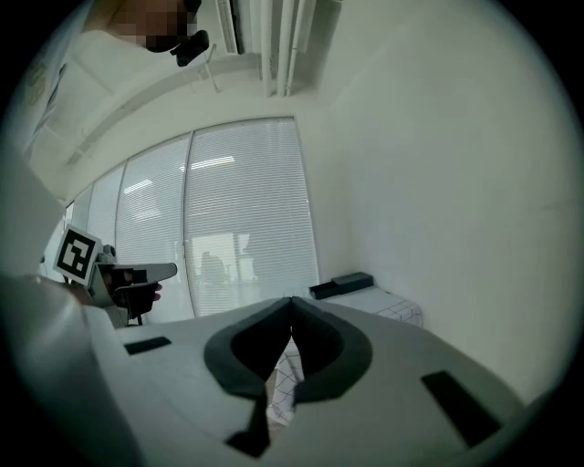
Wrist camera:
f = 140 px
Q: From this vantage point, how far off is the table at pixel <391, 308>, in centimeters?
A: I'd estimate 48.0 centimeters.
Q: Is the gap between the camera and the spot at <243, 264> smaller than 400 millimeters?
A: no
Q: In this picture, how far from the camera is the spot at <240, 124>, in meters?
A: That's 1.092 meters.
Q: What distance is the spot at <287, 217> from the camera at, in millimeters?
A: Close to 1035 millimeters.
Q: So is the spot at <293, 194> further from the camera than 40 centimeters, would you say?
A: yes
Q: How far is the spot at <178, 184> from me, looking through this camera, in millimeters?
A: Maybe 965 millimeters.
